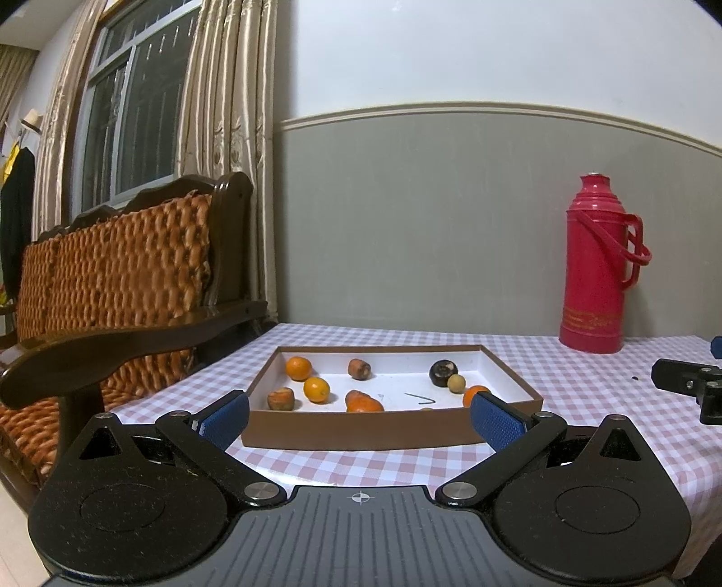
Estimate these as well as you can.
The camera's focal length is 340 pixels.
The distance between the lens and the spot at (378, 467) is 29.7 cm.
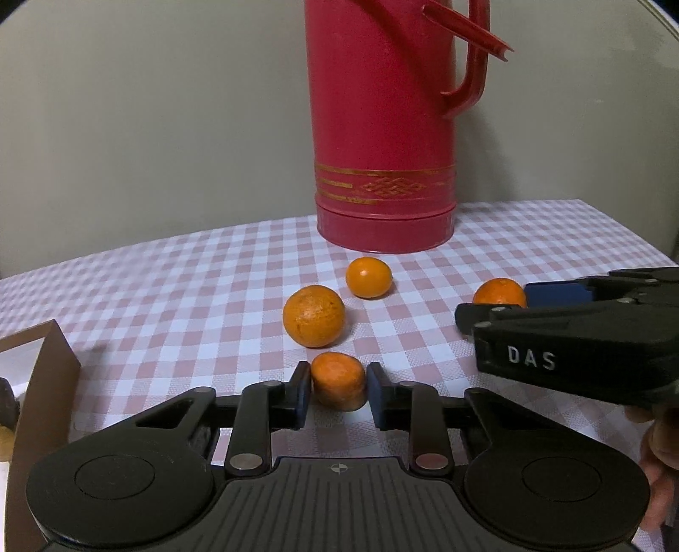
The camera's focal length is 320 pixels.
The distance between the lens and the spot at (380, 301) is 23.2 cm.
